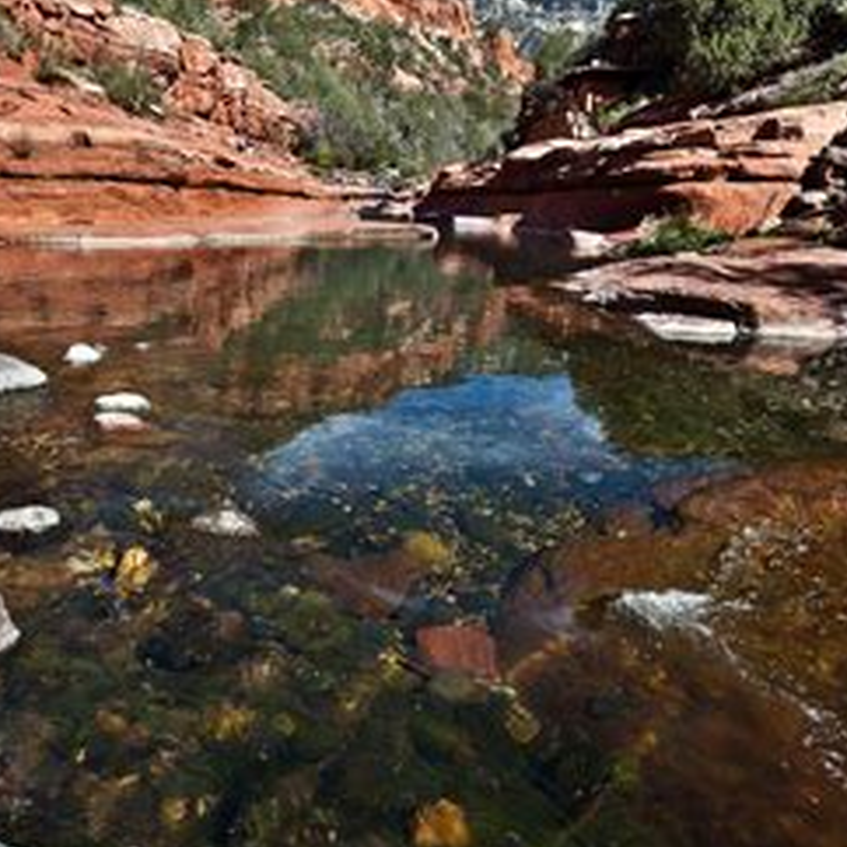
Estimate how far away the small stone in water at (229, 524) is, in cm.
476.2
